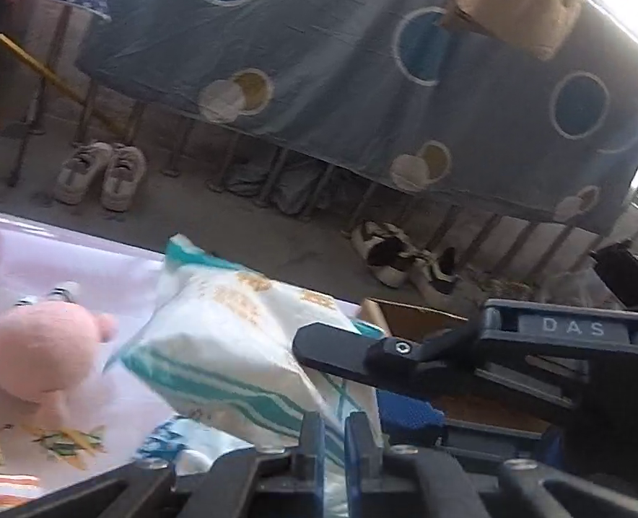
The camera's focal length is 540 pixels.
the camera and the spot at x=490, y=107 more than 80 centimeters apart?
Yes
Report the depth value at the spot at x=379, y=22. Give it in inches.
About 52.3 inches
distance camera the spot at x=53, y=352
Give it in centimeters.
About 37.4 centimeters
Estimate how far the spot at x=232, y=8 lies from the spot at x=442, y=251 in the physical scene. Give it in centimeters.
About 96.5 centimeters
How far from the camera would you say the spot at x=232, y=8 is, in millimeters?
About 1270 millimeters
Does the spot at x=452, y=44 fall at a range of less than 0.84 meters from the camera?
No
